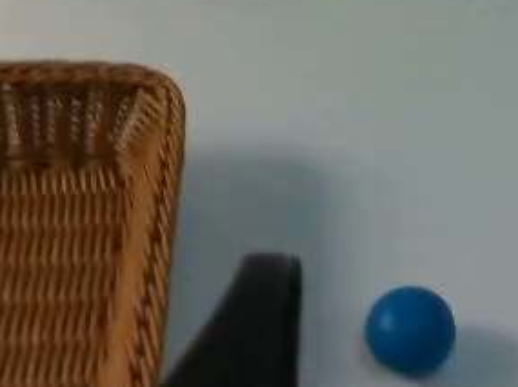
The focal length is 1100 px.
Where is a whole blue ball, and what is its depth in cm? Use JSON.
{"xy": [409, 329], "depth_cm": 51.9}
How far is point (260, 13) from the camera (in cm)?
76.2
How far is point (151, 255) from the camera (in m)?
0.51
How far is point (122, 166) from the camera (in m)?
0.62
